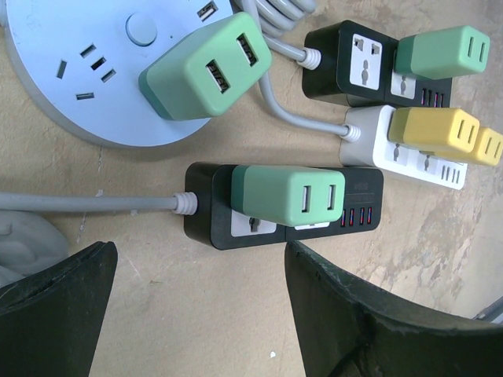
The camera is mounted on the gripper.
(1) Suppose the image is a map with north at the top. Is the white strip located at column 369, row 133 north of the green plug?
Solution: no
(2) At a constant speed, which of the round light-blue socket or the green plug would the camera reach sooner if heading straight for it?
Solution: the round light-blue socket
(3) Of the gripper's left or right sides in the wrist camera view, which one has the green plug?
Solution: right
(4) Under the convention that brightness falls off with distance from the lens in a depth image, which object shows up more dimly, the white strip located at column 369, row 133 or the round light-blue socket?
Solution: the white strip
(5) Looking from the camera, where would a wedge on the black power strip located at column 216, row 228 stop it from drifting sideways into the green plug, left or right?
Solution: right
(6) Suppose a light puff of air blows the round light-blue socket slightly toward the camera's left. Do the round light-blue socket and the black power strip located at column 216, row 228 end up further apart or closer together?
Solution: further apart
